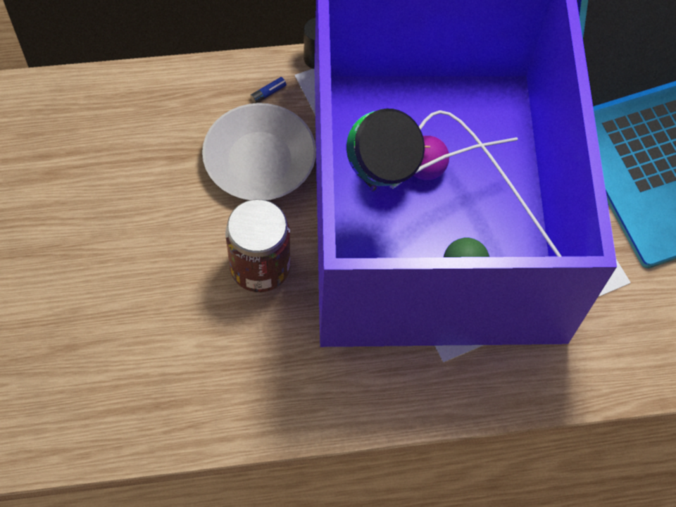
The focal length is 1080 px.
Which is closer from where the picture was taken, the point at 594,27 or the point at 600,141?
the point at 594,27

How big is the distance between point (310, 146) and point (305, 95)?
0.305ft

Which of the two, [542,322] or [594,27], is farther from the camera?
[594,27]

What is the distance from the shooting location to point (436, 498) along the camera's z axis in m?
2.126

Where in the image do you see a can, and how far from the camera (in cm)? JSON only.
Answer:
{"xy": [385, 147], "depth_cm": 119.5}

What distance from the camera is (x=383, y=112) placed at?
3.920 ft

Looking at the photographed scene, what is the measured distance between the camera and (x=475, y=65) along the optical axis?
4.717 feet

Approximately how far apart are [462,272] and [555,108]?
0.310 meters

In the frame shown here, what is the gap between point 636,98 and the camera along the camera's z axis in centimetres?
144.7

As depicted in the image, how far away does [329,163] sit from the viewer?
3.748 ft

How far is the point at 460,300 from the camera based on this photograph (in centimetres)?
116.9

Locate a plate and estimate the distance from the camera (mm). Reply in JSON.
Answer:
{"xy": [259, 151], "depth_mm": 1399}

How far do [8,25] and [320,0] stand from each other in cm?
157.8

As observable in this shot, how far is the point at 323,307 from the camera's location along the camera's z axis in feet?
3.860

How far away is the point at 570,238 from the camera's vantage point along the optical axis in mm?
1237

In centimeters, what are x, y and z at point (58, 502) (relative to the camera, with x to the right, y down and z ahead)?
(-54.6, 48.5, 209.7)

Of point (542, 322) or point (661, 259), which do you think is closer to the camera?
point (542, 322)

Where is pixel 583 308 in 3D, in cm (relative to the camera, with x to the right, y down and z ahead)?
(27.3, 6.1, 119.8)

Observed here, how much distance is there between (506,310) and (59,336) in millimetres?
528
